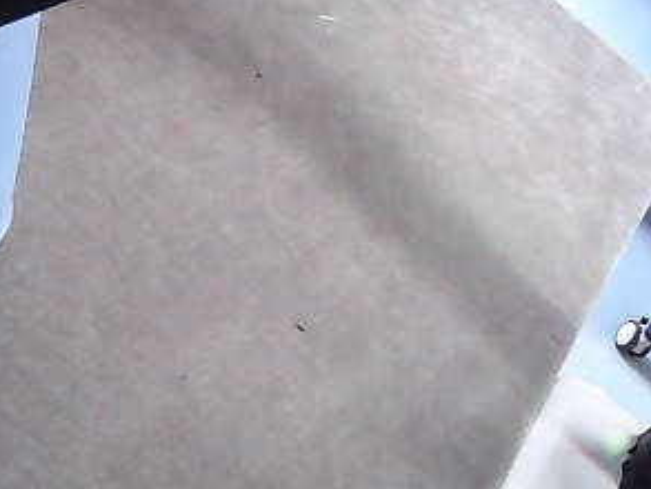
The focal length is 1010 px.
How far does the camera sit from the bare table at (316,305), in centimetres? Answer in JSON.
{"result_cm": 52.5}
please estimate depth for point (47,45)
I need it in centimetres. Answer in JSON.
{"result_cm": 54.9}
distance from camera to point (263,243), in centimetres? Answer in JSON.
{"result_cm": 53.5}
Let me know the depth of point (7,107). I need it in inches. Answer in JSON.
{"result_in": 13.6}
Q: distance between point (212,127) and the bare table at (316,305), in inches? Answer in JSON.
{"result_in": 4.9}
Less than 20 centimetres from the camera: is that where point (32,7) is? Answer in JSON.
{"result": false}
